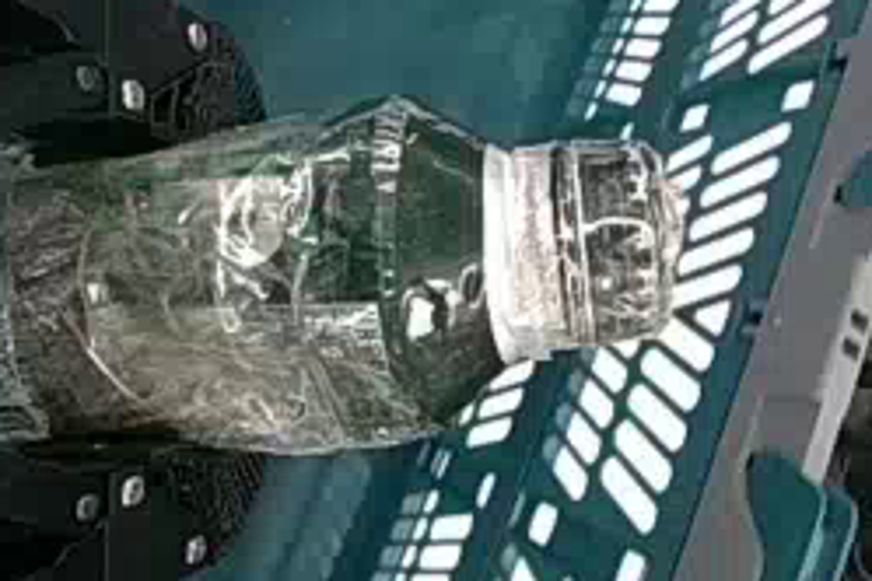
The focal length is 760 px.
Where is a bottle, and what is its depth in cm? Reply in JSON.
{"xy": [267, 288], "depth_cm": 13.4}
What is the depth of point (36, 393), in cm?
14.9
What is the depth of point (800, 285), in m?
0.221
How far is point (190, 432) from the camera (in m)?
0.152
